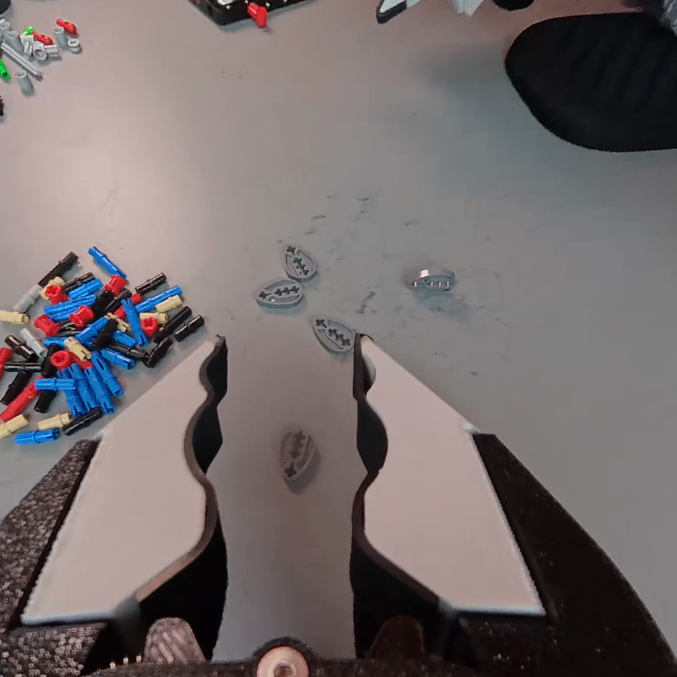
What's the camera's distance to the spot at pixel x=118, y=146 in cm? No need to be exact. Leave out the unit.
27
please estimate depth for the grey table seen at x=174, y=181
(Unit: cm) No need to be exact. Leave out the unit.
26
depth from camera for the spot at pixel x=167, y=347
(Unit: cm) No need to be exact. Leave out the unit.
20
